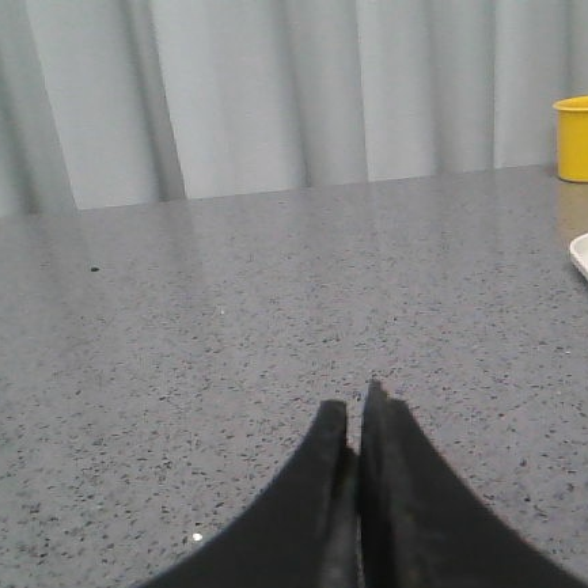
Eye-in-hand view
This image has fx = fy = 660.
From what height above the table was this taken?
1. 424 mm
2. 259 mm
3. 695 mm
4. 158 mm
4. 158 mm
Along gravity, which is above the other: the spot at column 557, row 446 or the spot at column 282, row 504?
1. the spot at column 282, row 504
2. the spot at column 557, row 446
1. the spot at column 282, row 504
